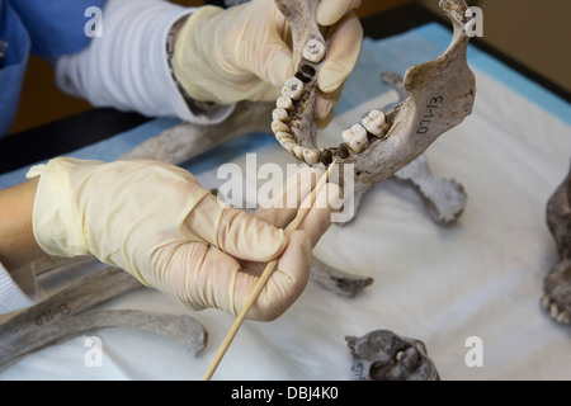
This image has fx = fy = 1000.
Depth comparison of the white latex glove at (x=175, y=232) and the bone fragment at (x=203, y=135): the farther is the bone fragment.
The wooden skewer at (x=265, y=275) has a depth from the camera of 57 cm.
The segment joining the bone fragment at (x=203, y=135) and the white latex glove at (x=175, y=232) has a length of 23 cm.
